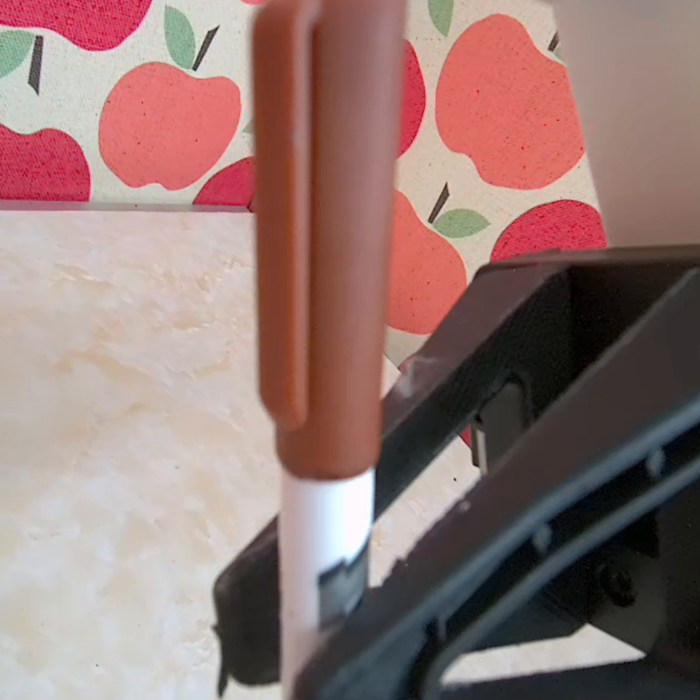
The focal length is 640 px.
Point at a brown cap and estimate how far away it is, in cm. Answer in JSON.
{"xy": [328, 33], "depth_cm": 5.0}
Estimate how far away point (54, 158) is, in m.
0.605
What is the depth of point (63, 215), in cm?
59.2
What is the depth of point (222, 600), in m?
0.084
